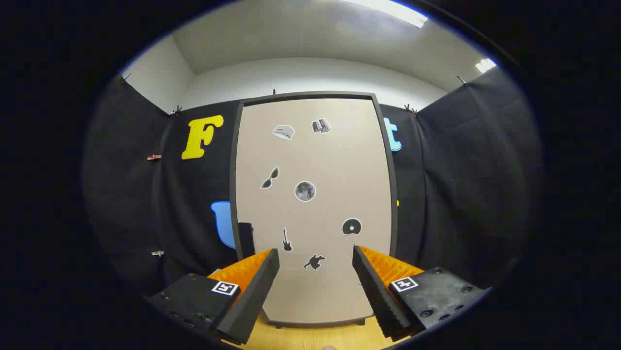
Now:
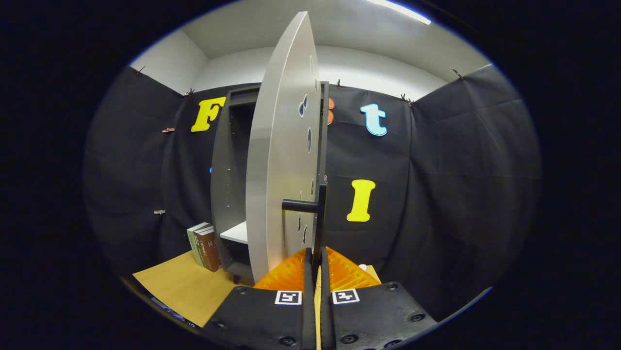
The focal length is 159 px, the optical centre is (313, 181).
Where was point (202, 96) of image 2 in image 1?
[192, 115]
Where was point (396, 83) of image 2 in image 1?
[394, 94]
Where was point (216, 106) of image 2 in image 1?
[210, 126]
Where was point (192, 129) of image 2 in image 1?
[183, 156]
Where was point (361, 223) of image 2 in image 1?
hidden
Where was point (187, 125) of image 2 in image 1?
[176, 151]
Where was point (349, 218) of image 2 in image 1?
hidden
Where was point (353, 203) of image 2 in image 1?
hidden
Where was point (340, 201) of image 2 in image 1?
hidden
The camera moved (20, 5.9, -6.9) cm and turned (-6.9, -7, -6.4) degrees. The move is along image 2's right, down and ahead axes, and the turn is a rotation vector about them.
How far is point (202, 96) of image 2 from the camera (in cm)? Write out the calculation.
Same point in image 1: (192, 115)
Lens distortion: too large to triangulate
Depth by eye: about 84.6 cm
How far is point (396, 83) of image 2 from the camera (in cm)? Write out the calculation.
Same point in image 1: (394, 94)
Lens distortion: too large to triangulate
Depth by eye: about 97.1 cm
